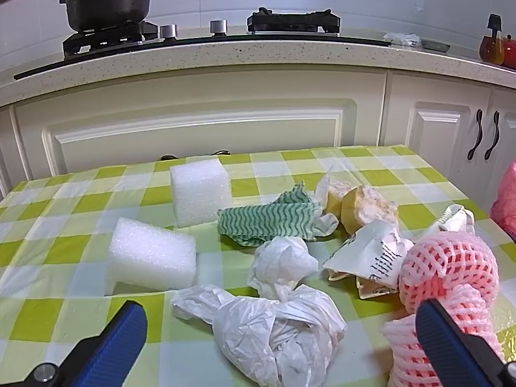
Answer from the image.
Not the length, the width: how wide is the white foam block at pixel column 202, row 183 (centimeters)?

~6.8 centimeters

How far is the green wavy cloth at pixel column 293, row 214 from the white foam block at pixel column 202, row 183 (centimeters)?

~12.9 centimeters

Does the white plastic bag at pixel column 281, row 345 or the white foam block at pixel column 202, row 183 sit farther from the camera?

the white foam block

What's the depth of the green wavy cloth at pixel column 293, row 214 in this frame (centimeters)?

~28.4 centimeters

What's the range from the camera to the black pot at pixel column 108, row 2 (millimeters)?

~547 millimeters

